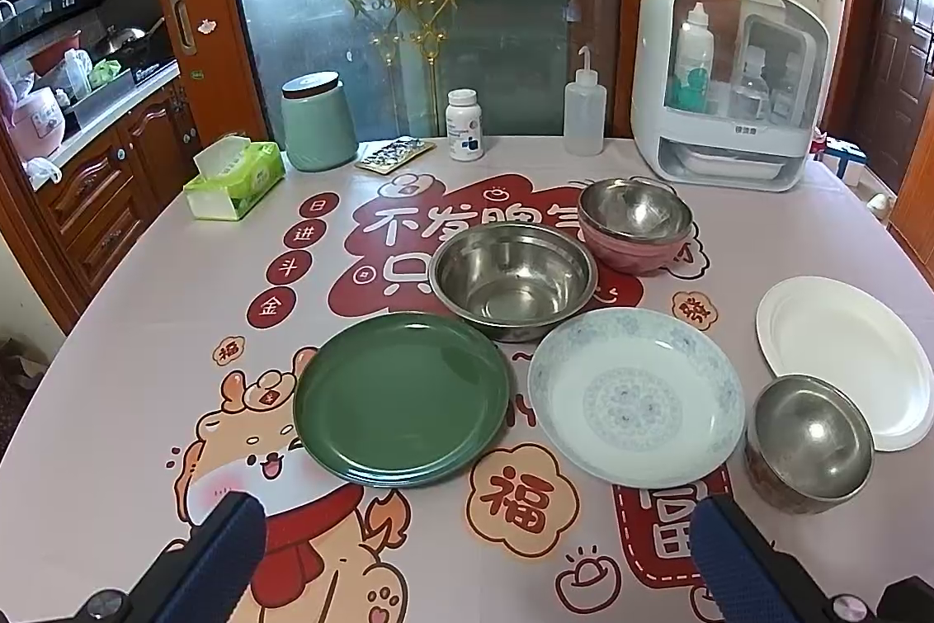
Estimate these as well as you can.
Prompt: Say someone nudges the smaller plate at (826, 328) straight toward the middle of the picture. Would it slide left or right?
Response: Left

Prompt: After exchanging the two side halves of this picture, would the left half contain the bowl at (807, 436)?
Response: Yes

